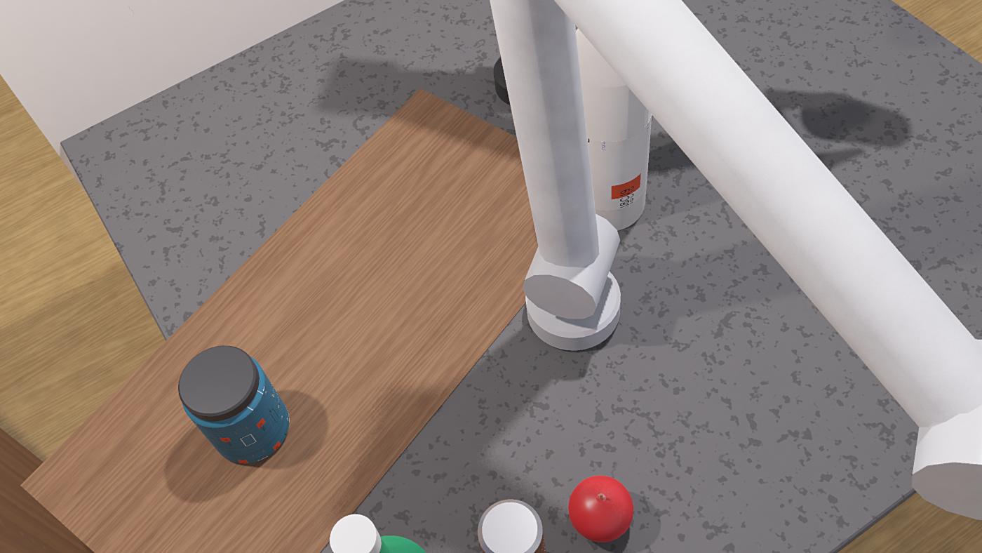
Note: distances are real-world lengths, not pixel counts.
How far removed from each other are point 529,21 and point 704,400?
46.7 centimetres

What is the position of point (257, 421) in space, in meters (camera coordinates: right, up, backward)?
(-0.223, -0.139, -0.916)

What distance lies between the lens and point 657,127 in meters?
1.17

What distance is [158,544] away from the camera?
0.93m

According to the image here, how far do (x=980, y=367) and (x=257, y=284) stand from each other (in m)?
0.77

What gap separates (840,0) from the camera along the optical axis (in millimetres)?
1257

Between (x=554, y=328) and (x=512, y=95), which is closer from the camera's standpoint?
(x=512, y=95)

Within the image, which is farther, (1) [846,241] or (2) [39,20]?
(2) [39,20]

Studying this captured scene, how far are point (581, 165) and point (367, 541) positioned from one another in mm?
362

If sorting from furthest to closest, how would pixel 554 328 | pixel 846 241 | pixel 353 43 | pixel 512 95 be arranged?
pixel 353 43
pixel 554 328
pixel 512 95
pixel 846 241

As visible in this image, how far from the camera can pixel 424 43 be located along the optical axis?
4.211 feet

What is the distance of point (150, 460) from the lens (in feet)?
3.23

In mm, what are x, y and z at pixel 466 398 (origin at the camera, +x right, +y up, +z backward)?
(-26, -126, -992)

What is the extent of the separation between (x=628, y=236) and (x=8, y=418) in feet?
5.09

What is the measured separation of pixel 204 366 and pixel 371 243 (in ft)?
0.89

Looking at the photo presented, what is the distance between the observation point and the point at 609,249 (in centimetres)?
94.3

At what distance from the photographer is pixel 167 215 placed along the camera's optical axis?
3.810 feet

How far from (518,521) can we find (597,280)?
25.6cm

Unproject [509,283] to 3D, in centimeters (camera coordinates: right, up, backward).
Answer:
(2.1, -0.7, -106.2)

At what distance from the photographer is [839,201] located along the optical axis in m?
0.56

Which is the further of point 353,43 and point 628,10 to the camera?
point 353,43

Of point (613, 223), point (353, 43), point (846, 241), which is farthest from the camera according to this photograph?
point (353, 43)

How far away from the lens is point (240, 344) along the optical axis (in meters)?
1.05
